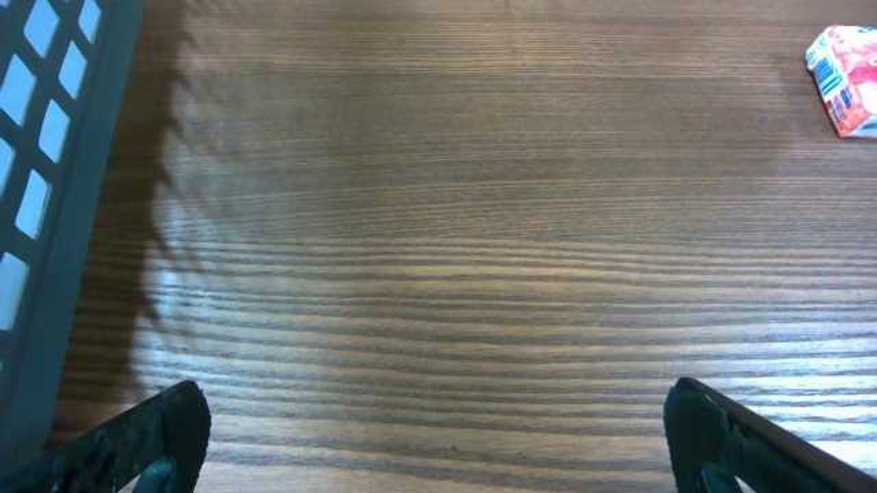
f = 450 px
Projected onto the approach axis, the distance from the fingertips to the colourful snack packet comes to 9.2 inches.
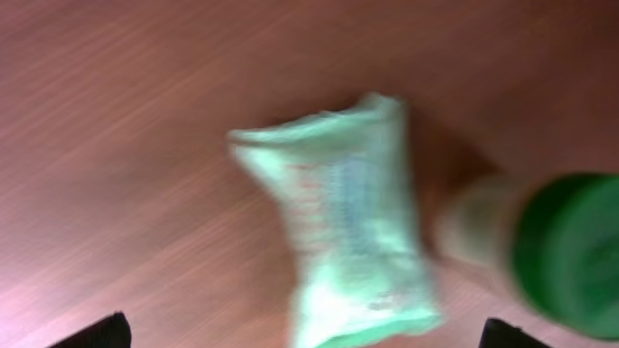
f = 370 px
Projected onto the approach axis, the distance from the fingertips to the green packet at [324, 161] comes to 4.9 inches.
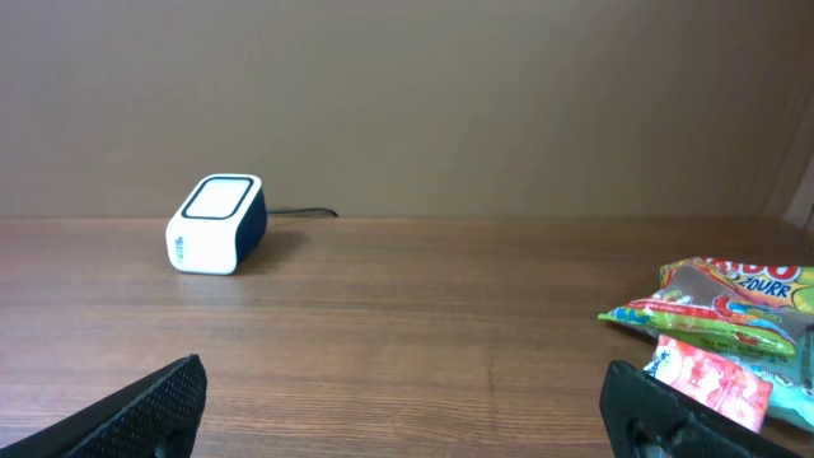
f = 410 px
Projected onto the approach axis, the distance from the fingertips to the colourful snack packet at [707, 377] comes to 5.6 inches.
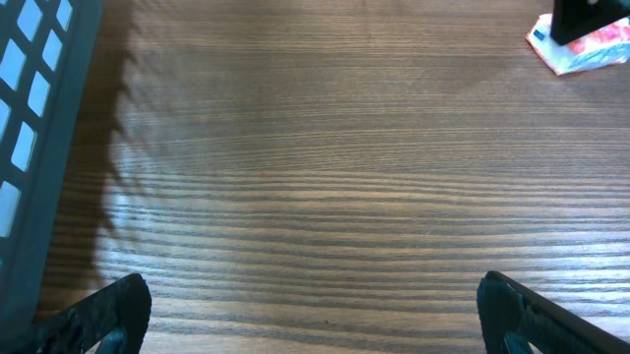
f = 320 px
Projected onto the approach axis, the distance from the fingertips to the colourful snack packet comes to 8.8 inches.
